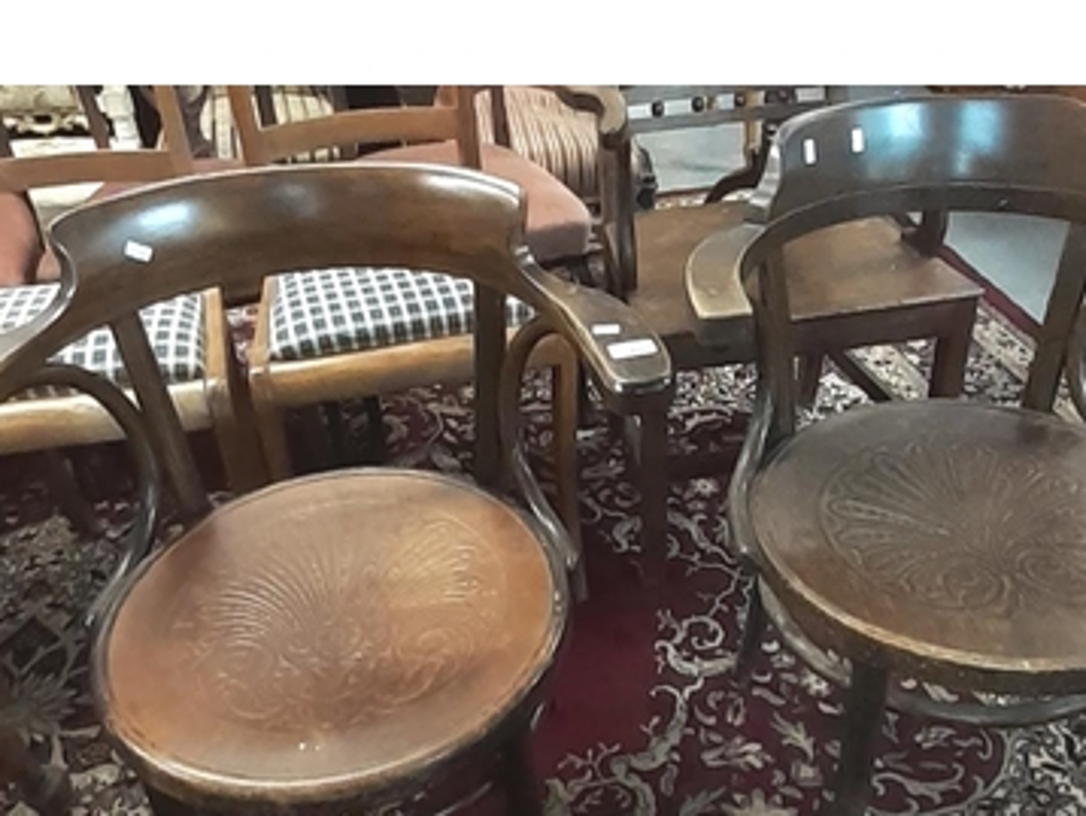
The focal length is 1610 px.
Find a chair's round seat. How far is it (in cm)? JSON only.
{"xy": [332, 641], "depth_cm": 135.2}
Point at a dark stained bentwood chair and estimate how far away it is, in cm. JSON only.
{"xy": [975, 486], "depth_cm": 150.7}
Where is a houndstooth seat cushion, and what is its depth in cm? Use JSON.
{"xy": [86, 350], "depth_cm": 174.8}
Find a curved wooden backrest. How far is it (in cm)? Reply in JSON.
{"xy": [975, 180], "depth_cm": 158.3}
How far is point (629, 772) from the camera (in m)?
1.772
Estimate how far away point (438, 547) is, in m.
1.440
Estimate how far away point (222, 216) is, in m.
1.445
